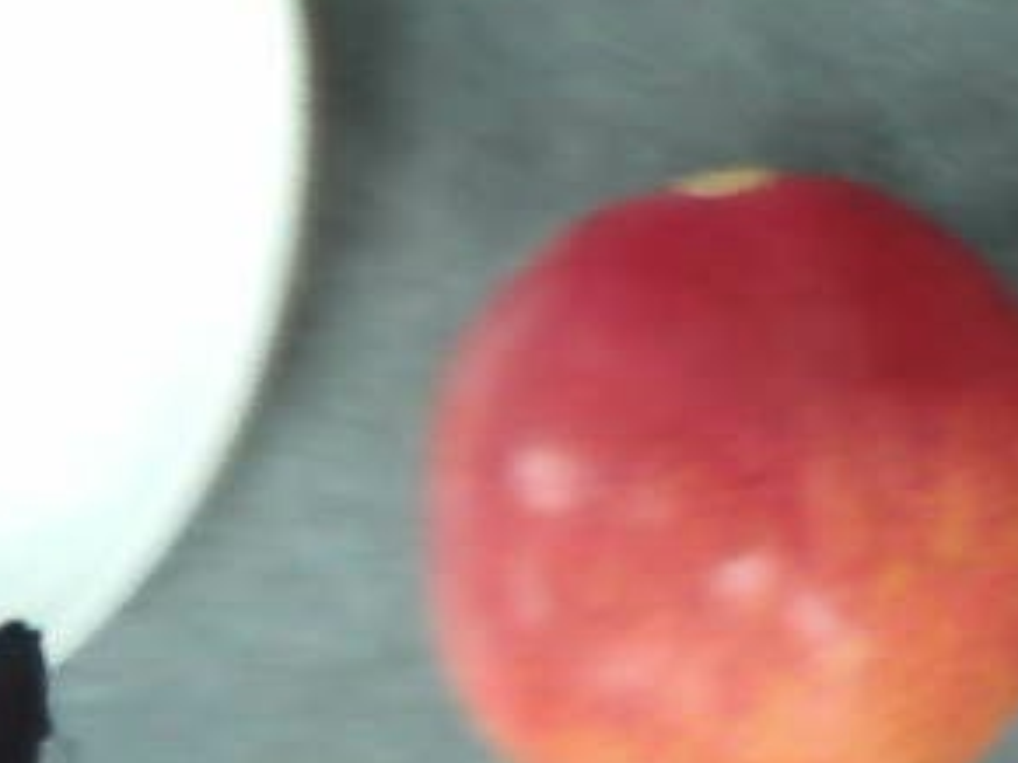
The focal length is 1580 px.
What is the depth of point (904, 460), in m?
0.162
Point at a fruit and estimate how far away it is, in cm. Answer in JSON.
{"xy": [760, 530], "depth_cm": 15.9}
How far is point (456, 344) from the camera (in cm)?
24.8
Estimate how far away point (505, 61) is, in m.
0.247
